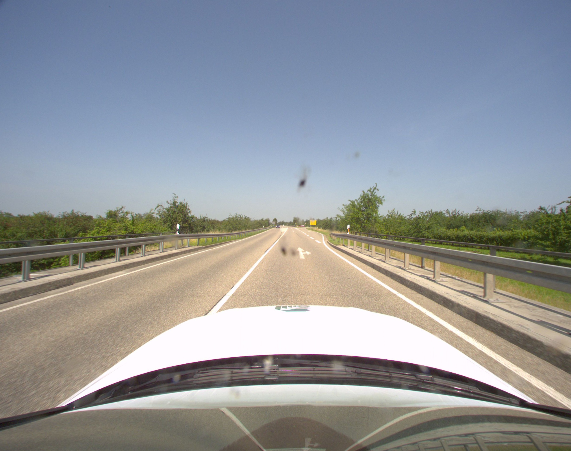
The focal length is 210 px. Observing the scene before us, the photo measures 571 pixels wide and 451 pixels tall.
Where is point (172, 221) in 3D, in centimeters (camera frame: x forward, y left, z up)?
(2815, 1547, 37)

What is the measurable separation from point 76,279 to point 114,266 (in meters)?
1.29

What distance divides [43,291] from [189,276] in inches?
117

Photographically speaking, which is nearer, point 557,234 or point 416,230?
point 557,234

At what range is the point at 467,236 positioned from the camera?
35.9 metres

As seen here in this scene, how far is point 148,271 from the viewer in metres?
6.96

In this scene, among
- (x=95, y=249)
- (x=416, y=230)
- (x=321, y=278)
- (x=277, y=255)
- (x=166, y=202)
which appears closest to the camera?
(x=321, y=278)

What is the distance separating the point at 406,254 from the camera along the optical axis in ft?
21.2

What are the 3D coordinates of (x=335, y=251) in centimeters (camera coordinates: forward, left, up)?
(1173, -254, -149)

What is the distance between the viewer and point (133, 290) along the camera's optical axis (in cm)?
499

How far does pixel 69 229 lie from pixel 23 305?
30306mm

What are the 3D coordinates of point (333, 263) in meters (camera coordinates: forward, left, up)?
(8.29, -1.72, -1.49)

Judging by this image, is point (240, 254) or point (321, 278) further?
point (240, 254)

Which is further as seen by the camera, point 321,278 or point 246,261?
point 246,261

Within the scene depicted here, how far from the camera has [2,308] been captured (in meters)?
3.93

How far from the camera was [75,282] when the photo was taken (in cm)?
558

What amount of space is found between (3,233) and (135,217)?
1736 cm

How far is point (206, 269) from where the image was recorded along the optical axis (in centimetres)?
718

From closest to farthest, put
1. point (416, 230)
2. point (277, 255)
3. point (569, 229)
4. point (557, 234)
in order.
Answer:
point (277, 255) < point (569, 229) < point (557, 234) < point (416, 230)

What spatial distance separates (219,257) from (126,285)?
174 inches

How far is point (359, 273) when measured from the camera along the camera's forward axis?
650 cm

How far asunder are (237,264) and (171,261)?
3061mm

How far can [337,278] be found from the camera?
5980 millimetres
